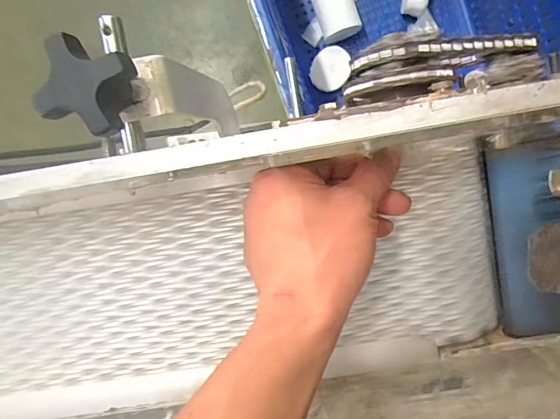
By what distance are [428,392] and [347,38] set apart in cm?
89.3

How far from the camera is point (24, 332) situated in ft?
1.173

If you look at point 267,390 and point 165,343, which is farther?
point 165,343

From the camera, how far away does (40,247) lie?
0.336 meters

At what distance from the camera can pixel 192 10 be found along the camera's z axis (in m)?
1.108

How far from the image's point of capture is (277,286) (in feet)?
0.720

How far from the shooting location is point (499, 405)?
240 mm

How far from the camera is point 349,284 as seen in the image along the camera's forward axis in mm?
219

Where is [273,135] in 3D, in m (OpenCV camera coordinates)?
(-0.003, -0.037, 0.227)

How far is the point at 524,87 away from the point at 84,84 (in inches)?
8.19

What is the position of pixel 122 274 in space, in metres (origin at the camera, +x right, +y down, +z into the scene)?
(-0.115, 0.048, 0.335)

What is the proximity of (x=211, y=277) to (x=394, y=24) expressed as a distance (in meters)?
0.926

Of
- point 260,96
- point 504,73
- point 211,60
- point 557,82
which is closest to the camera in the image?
point 557,82

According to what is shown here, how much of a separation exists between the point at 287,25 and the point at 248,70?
142mm

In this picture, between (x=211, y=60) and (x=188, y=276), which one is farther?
(x=211, y=60)

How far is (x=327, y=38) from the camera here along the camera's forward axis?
1.004 meters

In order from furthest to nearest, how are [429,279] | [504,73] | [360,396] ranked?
[504,73]
[429,279]
[360,396]

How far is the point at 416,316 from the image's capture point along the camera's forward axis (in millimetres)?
323

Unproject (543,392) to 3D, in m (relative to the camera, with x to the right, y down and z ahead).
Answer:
(0.148, 0.104, 0.242)

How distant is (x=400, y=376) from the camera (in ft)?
0.946

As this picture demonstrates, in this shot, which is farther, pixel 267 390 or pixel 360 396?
pixel 360 396

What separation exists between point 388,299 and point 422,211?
0.070m

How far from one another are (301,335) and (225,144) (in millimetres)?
101
